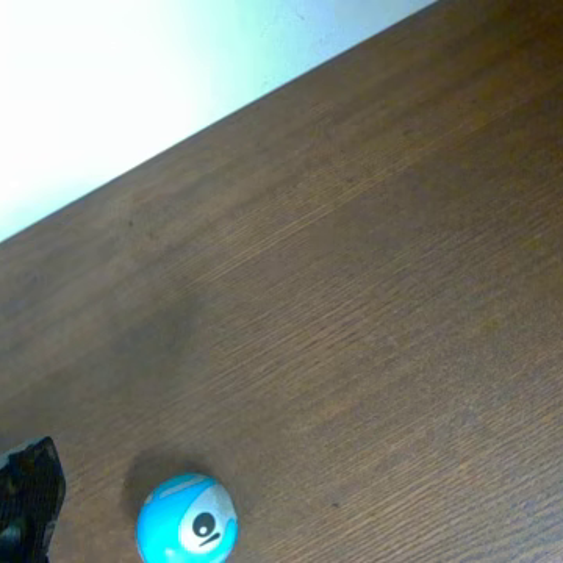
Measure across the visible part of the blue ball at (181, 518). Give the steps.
Physical size ≈ 5.6 cm
Opposite edges: (139, 518), (236, 518)
Apparent size = 236 - 139 = 97 px
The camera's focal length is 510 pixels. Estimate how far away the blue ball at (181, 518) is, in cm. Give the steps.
Distance from the camera = focal length · physical size / apparent size = 510 · 5.6 / 97 = 29.4 cm
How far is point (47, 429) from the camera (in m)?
0.38
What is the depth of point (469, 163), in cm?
41.1
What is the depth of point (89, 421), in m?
0.38
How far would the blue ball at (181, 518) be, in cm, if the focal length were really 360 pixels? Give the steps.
Distance from the camera = focal length · physical size / apparent size = 360 · 5.6 / 97 = 20.8 cm
